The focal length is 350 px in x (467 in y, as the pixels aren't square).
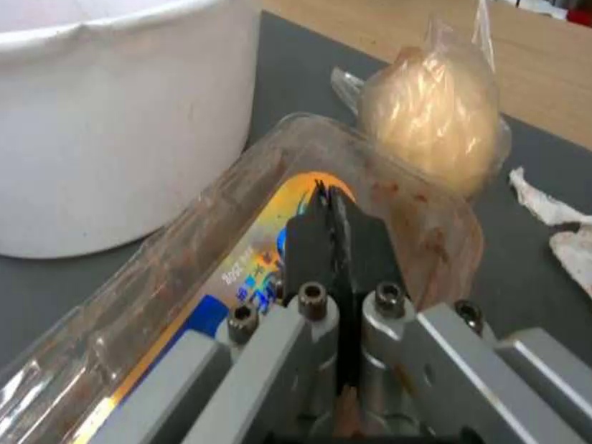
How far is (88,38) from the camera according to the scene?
4.46 inches

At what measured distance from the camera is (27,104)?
121 mm

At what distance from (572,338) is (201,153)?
0.635ft

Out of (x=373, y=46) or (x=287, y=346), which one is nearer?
(x=287, y=346)

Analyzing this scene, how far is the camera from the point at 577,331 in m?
0.166

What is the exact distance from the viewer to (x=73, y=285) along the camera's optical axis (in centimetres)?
17.5

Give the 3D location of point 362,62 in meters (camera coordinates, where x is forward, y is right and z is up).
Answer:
(0.331, 0.063, 0.116)

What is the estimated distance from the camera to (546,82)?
32.1 centimetres

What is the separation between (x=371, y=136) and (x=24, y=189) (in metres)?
0.172

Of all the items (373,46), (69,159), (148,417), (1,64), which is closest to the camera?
(148,417)

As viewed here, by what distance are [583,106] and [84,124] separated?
1.218 feet

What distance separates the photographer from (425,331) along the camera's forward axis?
0.240ft

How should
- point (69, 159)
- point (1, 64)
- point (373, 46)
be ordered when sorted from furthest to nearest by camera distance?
point (373, 46)
point (69, 159)
point (1, 64)

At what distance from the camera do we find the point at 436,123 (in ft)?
0.616

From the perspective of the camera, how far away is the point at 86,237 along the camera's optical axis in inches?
6.64

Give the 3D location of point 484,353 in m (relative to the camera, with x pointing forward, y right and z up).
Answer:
(0.067, 0.036, -0.019)

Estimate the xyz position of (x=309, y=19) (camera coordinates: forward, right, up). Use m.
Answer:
(0.400, 0.016, 0.178)

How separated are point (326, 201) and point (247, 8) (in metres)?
0.085

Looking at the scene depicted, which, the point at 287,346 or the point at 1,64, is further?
the point at 1,64

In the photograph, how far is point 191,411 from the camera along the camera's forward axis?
0.224ft

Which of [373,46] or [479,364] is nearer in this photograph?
[479,364]

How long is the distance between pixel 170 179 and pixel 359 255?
111mm

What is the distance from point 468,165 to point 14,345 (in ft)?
0.763
